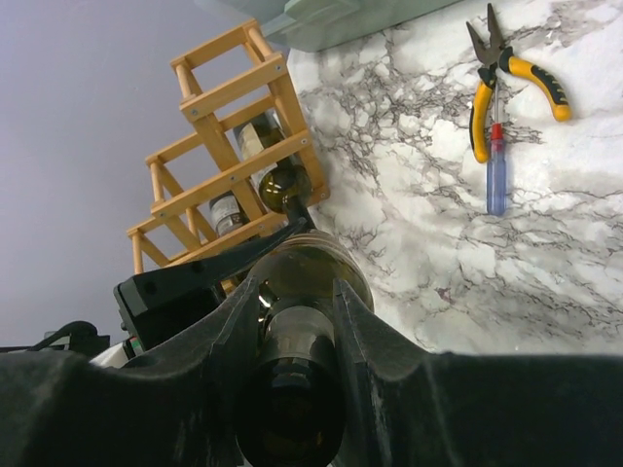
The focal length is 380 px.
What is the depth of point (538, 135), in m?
0.331
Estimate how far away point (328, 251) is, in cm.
20.0
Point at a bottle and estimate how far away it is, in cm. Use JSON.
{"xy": [288, 413], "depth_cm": 9.1}
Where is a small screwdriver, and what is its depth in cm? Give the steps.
Pixel: (496, 164)
Edges: (496, 86), (496, 215)
Size in pixels = 215 - 86 = 129 px
Real size ~ 12.7 cm
Depth = focal length * real size / size in pixels = 380 * 12.7 / 129 = 37.4 cm
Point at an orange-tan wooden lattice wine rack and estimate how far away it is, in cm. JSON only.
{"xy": [176, 211], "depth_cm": 50.7}
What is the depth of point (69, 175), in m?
0.671
